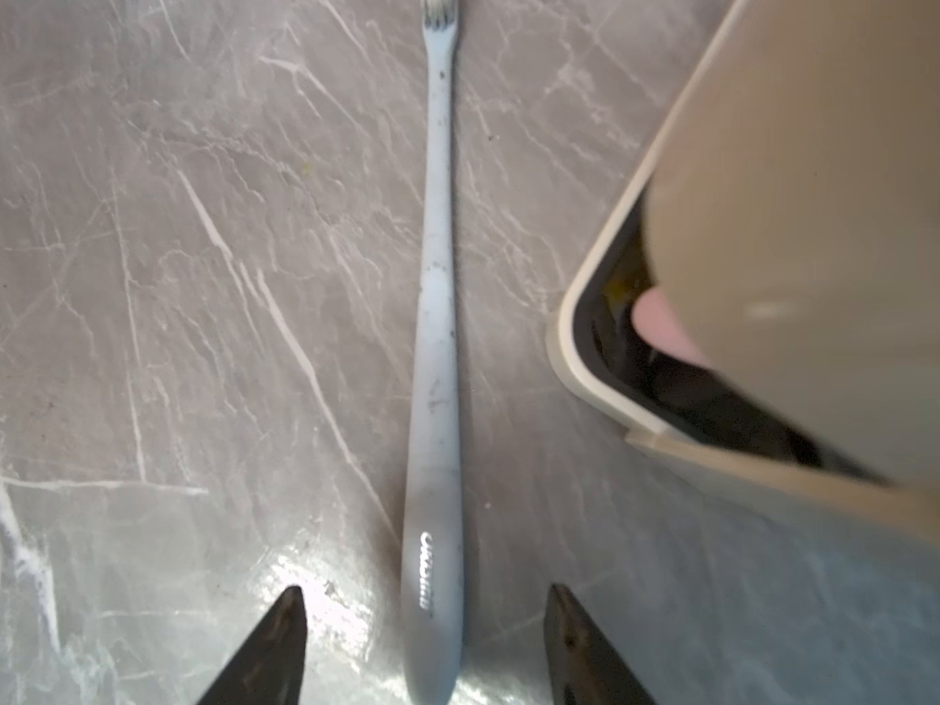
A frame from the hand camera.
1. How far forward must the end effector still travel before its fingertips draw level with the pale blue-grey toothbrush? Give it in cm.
approx. 2 centimetres
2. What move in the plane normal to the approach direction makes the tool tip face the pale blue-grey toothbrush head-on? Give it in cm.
0 centimetres right, 1 centimetre up
